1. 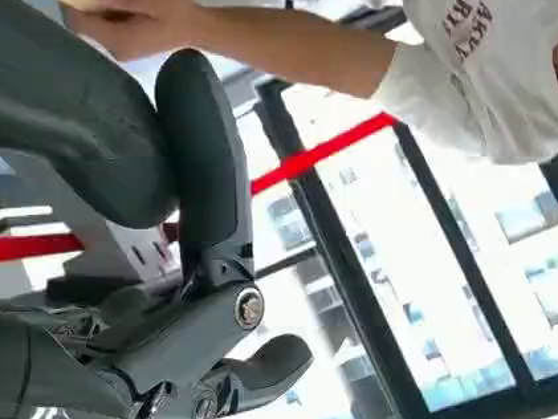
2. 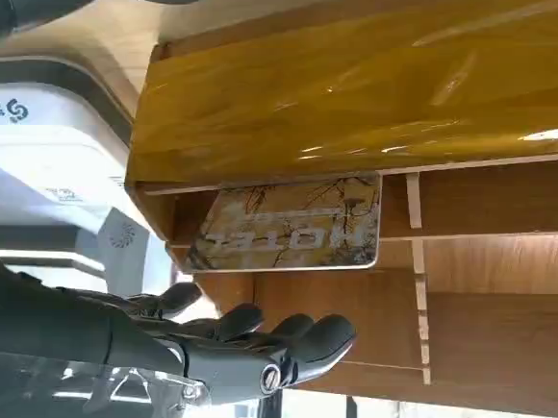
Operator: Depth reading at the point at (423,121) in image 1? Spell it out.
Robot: eighty-three centimetres
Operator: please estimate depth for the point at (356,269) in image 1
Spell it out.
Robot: three hundred forty-two centimetres
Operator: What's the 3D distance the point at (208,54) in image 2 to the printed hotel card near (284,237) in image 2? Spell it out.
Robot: eight centimetres
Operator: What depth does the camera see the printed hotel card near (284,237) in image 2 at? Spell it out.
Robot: twelve centimetres
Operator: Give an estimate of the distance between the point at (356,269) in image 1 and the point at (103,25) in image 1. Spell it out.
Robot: two hundred ninety-eight centimetres
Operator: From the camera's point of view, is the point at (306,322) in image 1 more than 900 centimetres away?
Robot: no
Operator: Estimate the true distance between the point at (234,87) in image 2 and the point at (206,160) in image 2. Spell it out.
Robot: three centimetres
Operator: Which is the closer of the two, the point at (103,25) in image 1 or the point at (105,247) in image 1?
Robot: the point at (103,25) in image 1
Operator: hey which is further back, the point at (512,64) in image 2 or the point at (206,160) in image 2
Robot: the point at (206,160) in image 2
